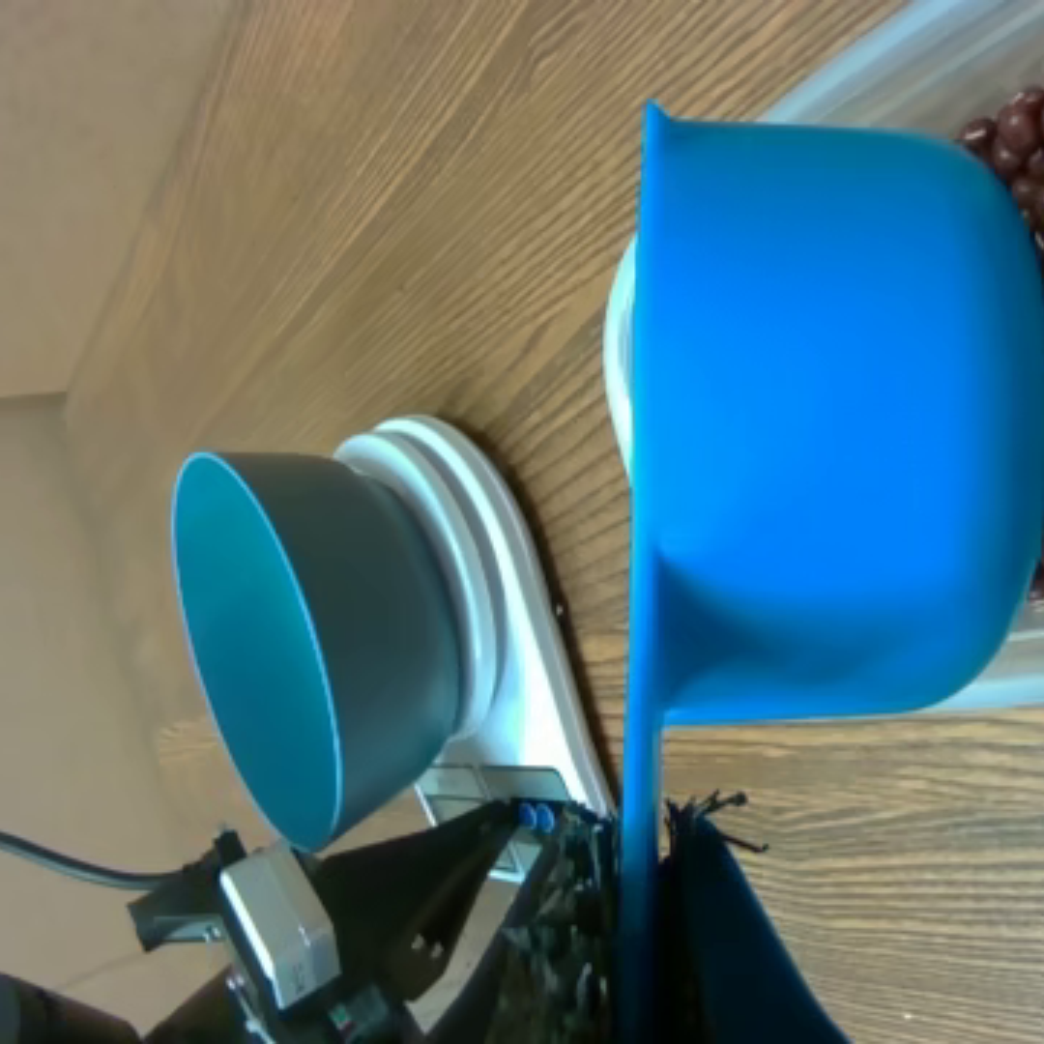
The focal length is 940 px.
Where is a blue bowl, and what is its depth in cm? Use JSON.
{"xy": [305, 566], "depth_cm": 32.1}
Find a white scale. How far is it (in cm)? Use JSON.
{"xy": [517, 755], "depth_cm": 39.9}
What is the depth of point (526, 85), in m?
0.34
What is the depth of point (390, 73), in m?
0.41
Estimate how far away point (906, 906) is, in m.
0.29
